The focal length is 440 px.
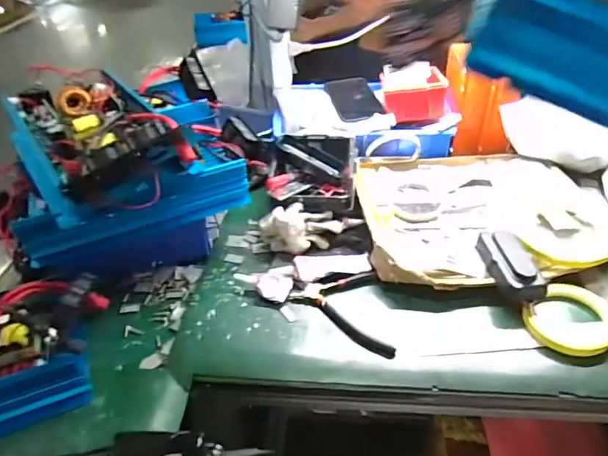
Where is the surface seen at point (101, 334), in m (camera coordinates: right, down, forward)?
(-0.243, 0.128, 0.536)

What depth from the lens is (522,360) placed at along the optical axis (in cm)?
48.4

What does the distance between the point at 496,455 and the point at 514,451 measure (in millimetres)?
40

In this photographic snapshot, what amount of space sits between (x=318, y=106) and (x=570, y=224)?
0.421m

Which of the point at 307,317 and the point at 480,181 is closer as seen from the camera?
the point at 307,317

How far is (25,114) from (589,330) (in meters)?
0.741

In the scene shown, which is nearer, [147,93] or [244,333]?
[244,333]

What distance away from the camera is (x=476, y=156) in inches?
28.58

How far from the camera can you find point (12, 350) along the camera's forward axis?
455 mm

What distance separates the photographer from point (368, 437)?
3.340 ft

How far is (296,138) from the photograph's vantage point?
2.201ft

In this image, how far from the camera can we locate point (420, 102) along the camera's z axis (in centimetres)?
69.5

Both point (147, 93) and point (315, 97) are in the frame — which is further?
point (315, 97)

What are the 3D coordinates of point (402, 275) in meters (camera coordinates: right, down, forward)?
(0.118, 0.057, 0.532)

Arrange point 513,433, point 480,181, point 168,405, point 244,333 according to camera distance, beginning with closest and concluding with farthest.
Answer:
point 168,405
point 244,333
point 480,181
point 513,433

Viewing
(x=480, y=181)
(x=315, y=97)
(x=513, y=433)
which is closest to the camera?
(x=480, y=181)

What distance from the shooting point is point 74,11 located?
2.220 m

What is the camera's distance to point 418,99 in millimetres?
691

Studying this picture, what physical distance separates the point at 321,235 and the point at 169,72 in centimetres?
37.8

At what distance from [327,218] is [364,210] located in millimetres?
52

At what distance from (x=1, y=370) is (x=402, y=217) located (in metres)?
0.492

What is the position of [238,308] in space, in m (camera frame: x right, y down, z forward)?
(-0.079, 0.098, 0.540)

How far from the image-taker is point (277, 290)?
554 millimetres
